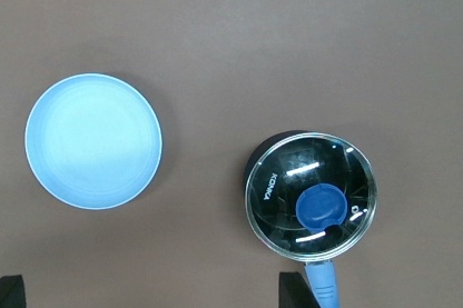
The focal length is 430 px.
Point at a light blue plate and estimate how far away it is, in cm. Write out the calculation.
Position in the image: (91, 142)
Opposite edges: (25, 141), (161, 141)
Size in the image = 161 − 25 = 136 px
Physical size ≈ 19.9 cm
Distance from the camera = focal length × physical size ÷ size in the image = 430 × 19.9 ÷ 136 = 62.9 cm
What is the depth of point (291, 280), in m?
0.14
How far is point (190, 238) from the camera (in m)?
0.66
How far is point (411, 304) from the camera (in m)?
0.65
